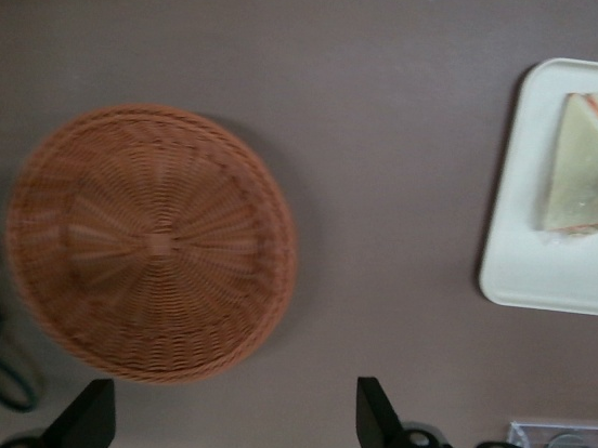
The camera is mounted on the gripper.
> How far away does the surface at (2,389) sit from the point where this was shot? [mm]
It's roughly 511 mm from the lens.
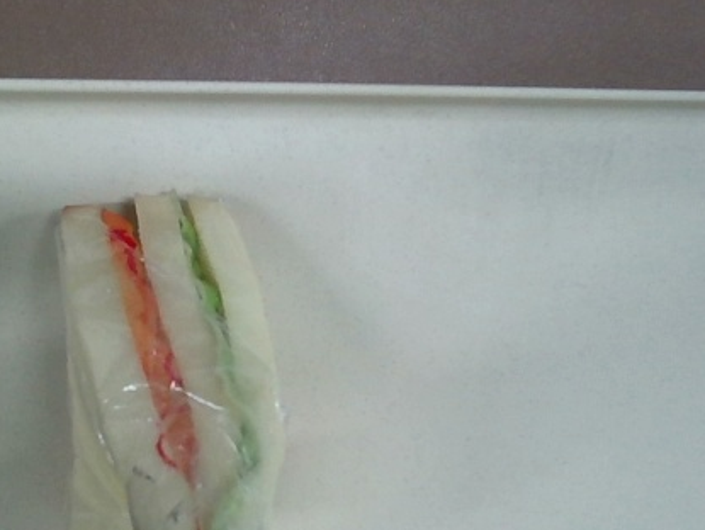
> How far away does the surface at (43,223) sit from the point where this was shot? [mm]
It's roughly 198 mm from the lens.
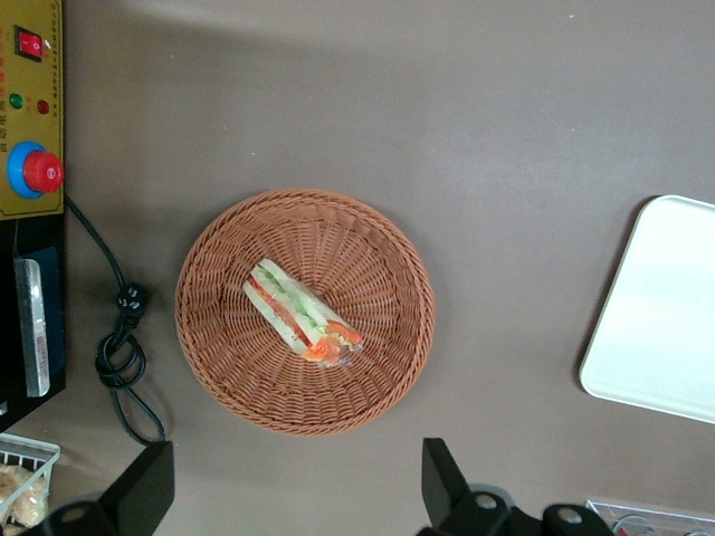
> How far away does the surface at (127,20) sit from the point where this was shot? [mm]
It's roughly 483 mm from the lens.
